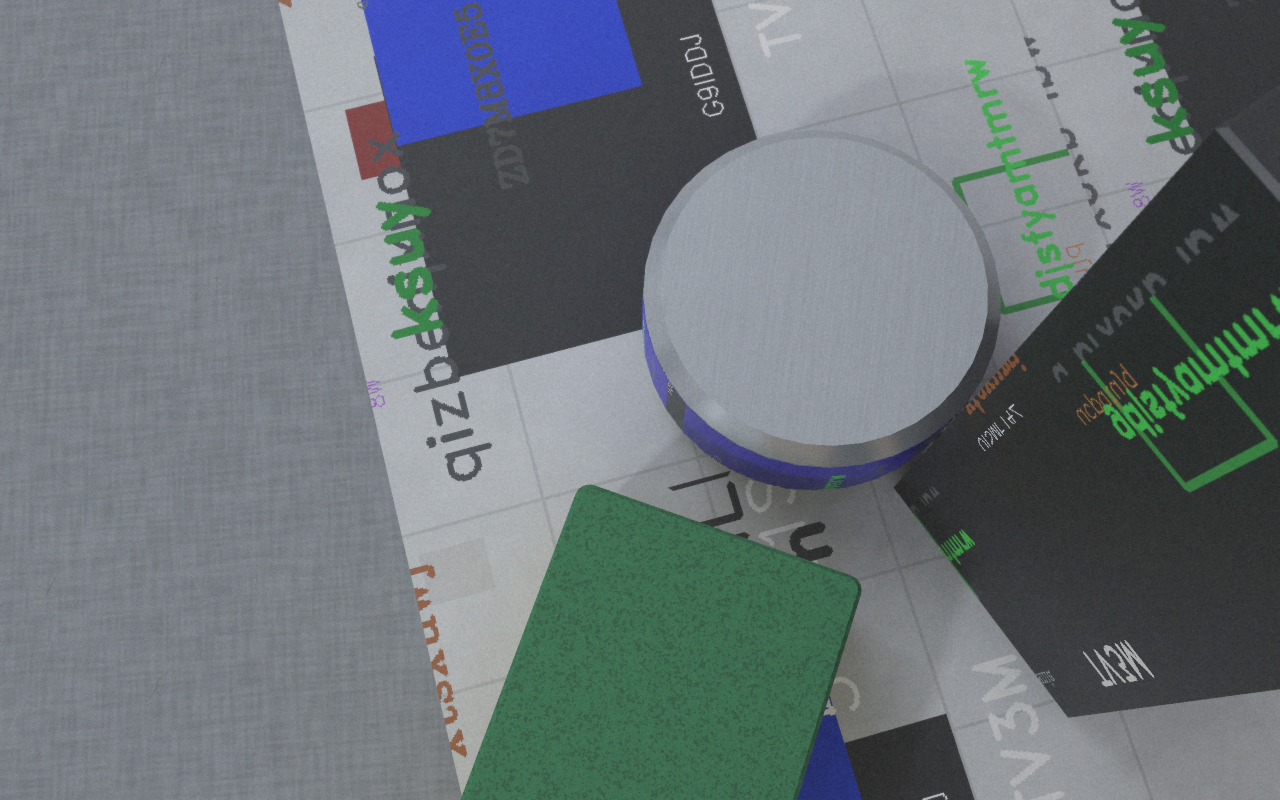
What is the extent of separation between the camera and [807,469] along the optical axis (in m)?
0.31

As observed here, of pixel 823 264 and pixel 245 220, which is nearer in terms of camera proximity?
pixel 823 264

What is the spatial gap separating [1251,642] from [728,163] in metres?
0.16

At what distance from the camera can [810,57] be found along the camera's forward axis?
0.37 m

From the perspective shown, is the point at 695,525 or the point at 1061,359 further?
the point at 695,525

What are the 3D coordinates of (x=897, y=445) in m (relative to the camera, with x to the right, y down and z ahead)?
(0.059, 0.010, 0.308)

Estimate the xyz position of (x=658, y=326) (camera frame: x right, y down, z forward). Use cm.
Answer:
(0.4, -1.7, 31.4)

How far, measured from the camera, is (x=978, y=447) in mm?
270

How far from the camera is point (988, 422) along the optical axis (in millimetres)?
258

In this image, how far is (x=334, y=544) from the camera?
0.34 m

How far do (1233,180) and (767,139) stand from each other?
18.4 centimetres

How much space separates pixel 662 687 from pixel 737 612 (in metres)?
0.02

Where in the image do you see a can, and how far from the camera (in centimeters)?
[817, 309], 31.4 centimeters

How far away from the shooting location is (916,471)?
0.31 m

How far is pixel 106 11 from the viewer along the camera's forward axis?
375mm

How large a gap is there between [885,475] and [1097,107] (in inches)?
4.75

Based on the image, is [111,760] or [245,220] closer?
[111,760]

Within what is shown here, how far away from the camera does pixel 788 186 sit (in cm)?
32.2
